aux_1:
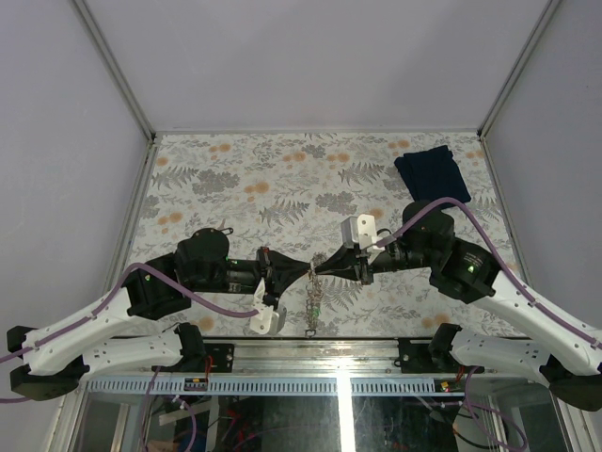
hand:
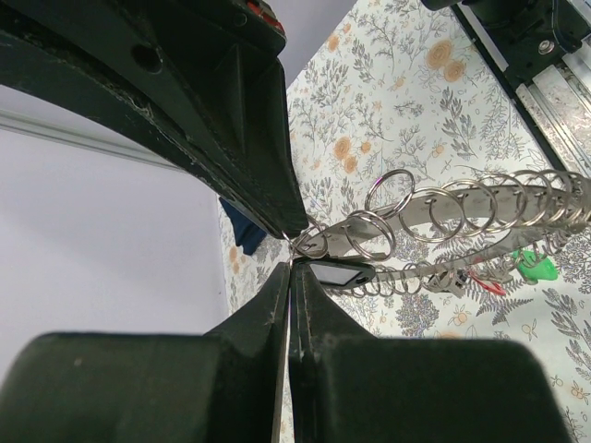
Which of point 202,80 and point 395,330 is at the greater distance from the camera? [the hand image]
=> point 395,330
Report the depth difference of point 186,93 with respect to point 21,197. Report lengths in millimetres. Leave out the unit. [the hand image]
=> -609
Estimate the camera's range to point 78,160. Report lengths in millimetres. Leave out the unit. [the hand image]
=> 838
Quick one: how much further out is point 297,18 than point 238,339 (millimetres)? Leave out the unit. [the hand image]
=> 631
